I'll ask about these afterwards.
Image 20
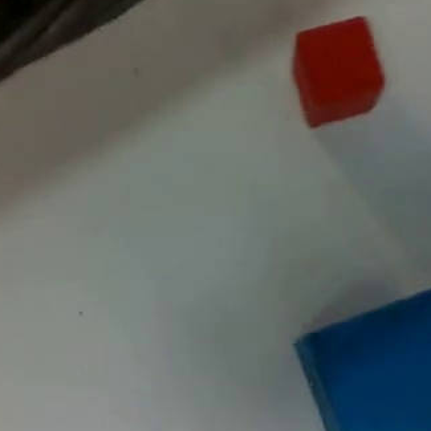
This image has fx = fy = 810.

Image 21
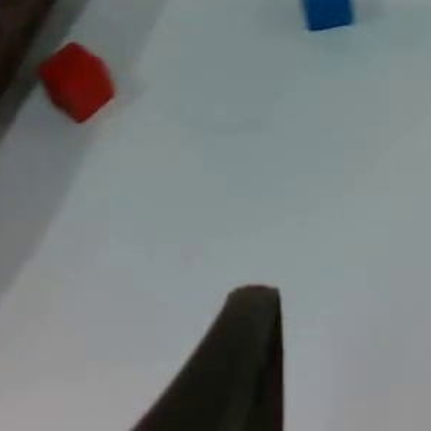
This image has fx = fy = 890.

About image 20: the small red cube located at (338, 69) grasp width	34 mm
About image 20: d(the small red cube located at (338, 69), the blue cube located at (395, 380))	118 mm
